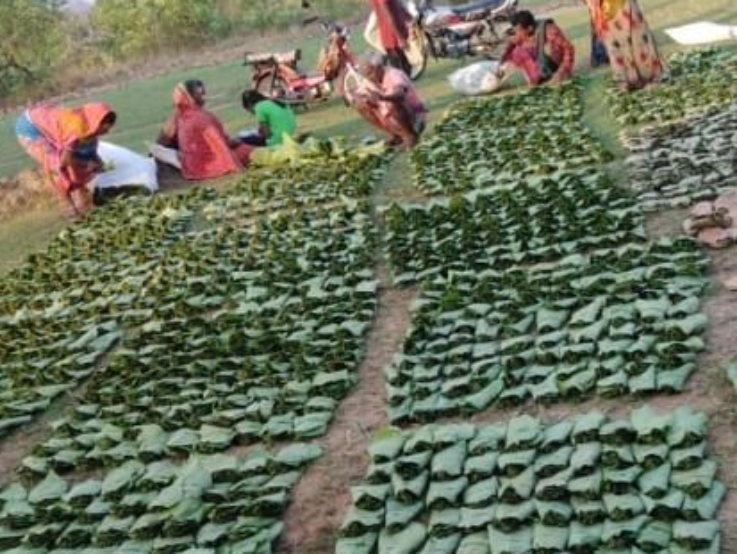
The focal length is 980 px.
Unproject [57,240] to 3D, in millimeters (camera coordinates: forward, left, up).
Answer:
(9490, 3015, 349)

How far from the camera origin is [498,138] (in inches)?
385

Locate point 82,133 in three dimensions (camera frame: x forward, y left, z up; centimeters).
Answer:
(1062, 307, 153)

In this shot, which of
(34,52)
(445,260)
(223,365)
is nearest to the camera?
(223,365)

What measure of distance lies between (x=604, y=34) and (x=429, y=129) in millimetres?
2070

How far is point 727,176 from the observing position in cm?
704

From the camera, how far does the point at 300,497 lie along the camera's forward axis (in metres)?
4.08

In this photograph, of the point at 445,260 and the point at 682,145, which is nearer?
the point at 445,260

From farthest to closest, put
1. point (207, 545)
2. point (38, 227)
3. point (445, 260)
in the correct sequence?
point (38, 227), point (445, 260), point (207, 545)

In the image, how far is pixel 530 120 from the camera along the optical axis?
408 inches

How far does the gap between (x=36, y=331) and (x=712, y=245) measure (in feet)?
14.8

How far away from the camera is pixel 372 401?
4.85 m

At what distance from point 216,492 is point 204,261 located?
3.84 m

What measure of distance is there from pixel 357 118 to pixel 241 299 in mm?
6706

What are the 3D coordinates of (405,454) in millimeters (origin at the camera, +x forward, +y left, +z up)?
(4076, -155, -744)

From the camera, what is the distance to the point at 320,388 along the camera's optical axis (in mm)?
5020

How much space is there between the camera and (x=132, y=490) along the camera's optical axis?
4.32 meters

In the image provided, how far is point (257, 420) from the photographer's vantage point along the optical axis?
4.78 meters

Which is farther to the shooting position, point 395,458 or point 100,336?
point 100,336

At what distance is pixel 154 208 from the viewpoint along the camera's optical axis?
33.5ft

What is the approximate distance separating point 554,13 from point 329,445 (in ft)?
56.6

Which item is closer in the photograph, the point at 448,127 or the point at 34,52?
the point at 448,127

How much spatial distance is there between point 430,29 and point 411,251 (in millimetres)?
10041
